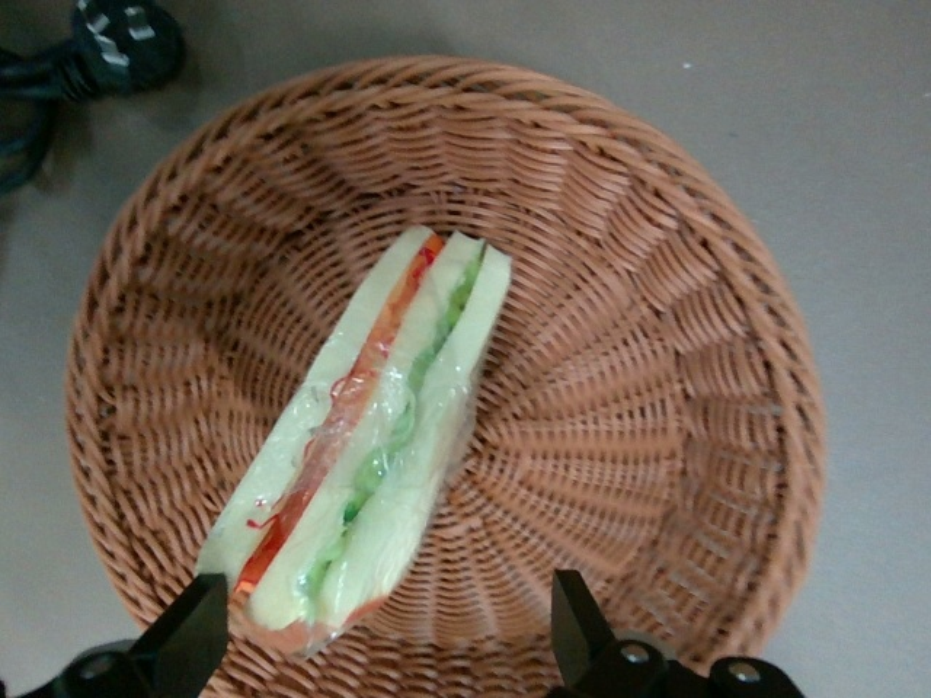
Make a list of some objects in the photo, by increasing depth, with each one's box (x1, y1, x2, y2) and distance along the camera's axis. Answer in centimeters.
- wrapped sandwich: [198, 227, 511, 651]; 16.0 cm
- black power plug: [0, 0, 185, 193]; 22.4 cm
- brown wicker basket: [67, 58, 823, 697]; 23.8 cm

